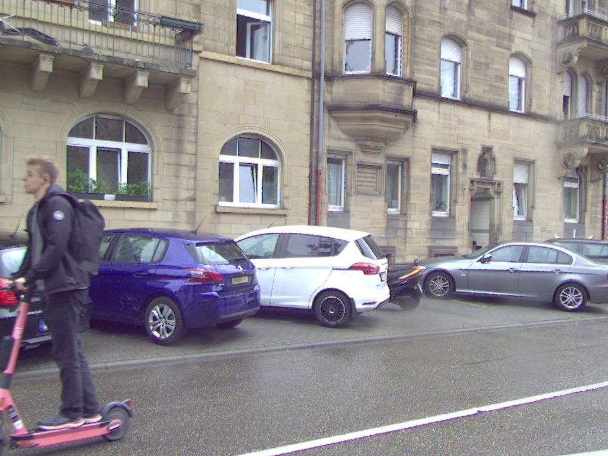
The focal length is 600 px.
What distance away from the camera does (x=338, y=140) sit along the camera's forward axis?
17572mm

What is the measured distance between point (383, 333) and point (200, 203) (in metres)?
6.96

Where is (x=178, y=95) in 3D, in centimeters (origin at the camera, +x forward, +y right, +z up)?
(1380, -294, 295)

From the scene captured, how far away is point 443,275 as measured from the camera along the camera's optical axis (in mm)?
14183

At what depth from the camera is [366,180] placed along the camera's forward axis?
18.5m

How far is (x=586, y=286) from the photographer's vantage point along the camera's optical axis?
44.4ft

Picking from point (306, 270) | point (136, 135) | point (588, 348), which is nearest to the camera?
point (588, 348)

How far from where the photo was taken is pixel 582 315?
40.9 ft

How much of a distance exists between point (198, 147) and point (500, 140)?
11898mm

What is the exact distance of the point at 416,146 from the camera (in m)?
19.4

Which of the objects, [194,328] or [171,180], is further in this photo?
[171,180]

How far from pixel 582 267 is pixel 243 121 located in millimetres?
8639

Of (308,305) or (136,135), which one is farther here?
(136,135)

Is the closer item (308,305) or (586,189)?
(308,305)

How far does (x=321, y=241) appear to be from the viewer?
10026mm

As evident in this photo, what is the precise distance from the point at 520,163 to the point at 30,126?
17.4 metres

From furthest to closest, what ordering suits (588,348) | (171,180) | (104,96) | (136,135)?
(136,135), (171,180), (104,96), (588,348)

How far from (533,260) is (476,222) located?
8.85 metres

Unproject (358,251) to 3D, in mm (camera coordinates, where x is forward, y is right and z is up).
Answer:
(9909, 871, -370)

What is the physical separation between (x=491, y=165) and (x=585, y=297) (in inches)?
332

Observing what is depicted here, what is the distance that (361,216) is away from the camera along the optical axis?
18.1 m

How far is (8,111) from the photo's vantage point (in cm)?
1193

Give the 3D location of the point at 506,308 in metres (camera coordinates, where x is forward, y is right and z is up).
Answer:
(12.56, 4.10, -1.59)
